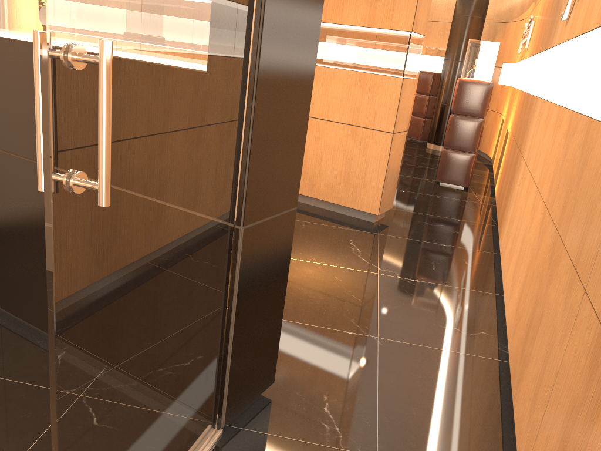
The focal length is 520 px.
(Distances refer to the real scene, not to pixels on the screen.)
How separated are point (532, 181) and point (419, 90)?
837 centimetres

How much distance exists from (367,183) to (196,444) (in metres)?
3.63

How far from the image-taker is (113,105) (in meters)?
1.11

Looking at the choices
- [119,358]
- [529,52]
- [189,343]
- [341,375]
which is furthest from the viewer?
[529,52]

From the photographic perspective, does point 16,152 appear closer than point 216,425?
No

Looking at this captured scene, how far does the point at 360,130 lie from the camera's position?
514 cm

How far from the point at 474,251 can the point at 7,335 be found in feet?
12.6

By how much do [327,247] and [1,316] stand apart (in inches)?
98.9

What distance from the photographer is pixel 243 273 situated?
1968mm

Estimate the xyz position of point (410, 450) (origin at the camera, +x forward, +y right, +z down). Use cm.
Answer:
(225, 47, 97)

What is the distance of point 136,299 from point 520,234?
293 cm

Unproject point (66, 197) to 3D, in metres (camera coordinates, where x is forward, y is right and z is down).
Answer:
(1.04, -0.47, -0.06)

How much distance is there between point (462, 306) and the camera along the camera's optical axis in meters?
3.70

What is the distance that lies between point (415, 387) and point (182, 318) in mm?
1527

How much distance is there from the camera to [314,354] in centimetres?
286

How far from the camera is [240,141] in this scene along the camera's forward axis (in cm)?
176

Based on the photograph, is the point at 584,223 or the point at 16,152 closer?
the point at 584,223

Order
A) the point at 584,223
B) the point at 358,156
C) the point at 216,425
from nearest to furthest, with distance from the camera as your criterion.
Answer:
1. the point at 584,223
2. the point at 216,425
3. the point at 358,156

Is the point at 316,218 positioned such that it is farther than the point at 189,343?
Yes

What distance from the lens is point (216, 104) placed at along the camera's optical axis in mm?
1547

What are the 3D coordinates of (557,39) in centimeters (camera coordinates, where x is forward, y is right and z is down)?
(401, 198, -144)

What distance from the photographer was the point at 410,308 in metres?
3.56

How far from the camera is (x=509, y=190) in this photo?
5.06 m
